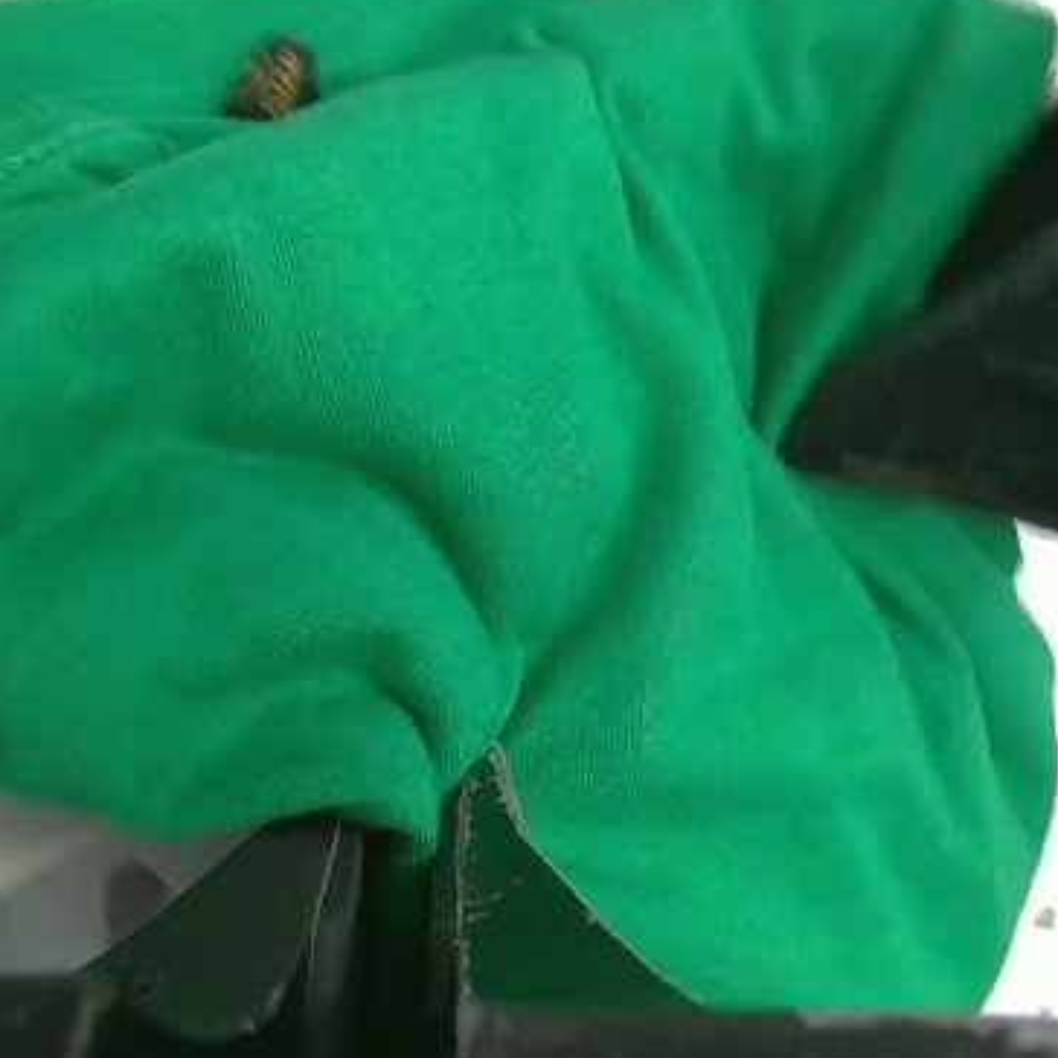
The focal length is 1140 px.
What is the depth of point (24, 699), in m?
0.107
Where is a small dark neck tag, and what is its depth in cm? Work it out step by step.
Location: (274, 85)
Opposite edges: (239, 81), (315, 81)
Span in the image = 315 − 239 = 76 px
Real span ≈ 1.0 cm
Depth = focal length × real span ÷ span in the image = 1140 × 1.0 ÷ 76 = 15.0 cm
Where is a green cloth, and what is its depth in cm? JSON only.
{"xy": [199, 469], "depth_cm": 11.7}
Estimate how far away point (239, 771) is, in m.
0.107
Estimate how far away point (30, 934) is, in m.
0.129
